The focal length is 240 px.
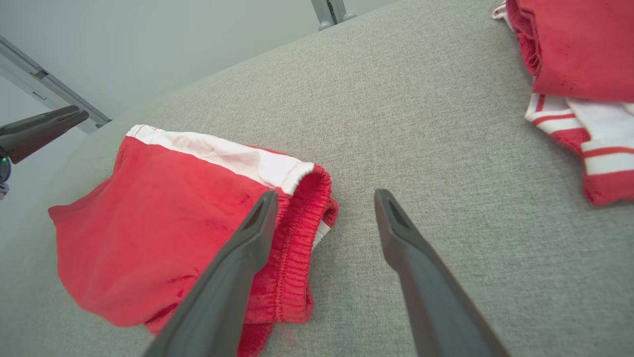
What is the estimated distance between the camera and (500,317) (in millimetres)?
112

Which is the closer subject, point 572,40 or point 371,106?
point 572,40

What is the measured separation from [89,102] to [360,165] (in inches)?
48.81

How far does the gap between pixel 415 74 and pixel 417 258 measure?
0.19 metres

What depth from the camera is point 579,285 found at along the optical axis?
0.346ft

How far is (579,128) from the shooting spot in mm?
125

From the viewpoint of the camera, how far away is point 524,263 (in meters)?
0.12

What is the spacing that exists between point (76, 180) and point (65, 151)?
608 mm

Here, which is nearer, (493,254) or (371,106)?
(493,254)

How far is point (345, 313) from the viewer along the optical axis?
5.42 inches

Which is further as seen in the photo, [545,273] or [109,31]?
[109,31]

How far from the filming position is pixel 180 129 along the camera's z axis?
1.064 ft

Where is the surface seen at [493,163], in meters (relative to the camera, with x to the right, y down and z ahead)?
(0.107, -0.009, 0.146)

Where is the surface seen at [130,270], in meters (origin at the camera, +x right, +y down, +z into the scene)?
(-0.142, 0.071, 0.182)

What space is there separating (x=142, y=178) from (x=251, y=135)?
0.387 ft

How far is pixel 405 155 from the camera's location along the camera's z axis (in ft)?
0.56

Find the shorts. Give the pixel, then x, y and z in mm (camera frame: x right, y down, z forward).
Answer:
(163,218), at (-126, 34, 198)

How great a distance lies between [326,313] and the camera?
0.465 ft
